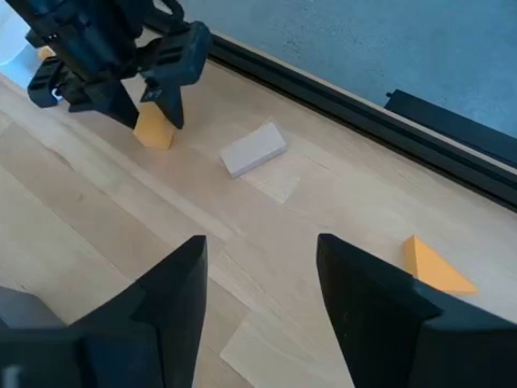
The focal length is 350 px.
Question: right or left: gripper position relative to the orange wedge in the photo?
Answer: left

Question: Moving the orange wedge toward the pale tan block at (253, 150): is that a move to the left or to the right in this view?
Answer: left

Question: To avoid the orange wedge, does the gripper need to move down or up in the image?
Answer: up

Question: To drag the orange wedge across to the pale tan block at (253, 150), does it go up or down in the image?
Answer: up

